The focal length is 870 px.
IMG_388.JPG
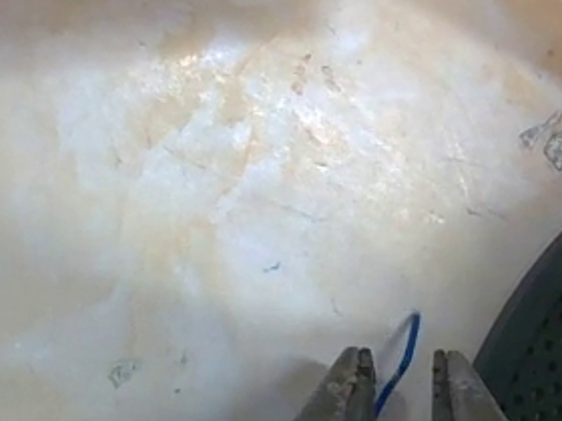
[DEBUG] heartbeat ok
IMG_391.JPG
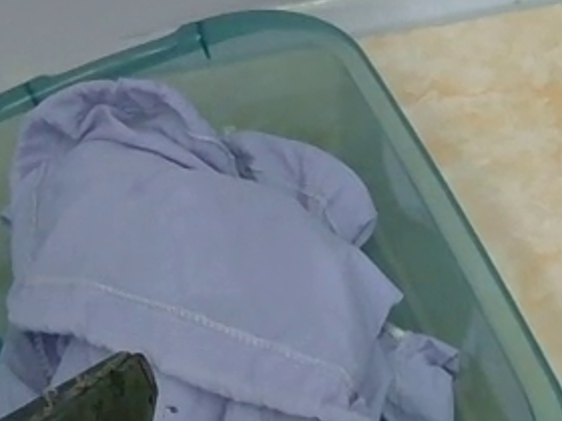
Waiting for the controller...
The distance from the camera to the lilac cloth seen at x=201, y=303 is 374 millimeters.
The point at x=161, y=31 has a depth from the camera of 647 millimeters.
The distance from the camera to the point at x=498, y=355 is 339 millimeters.
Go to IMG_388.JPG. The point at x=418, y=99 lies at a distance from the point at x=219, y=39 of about 39 millimeters.
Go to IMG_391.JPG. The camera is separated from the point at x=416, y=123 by 538 millimeters.
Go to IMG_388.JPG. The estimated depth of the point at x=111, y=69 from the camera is 149 millimeters.
